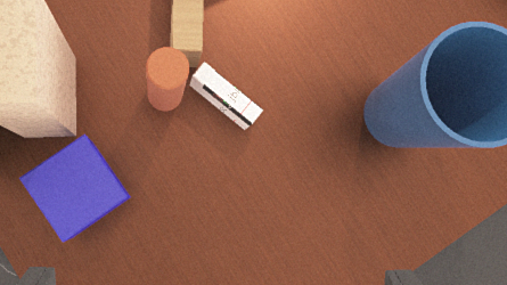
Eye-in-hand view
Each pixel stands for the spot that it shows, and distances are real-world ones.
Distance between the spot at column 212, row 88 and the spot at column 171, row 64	5.8 cm
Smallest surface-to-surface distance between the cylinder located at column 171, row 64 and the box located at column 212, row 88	0.6 cm
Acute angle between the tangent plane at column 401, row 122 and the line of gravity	5 deg
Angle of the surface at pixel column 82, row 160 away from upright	90 deg
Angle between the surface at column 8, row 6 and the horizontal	0 deg
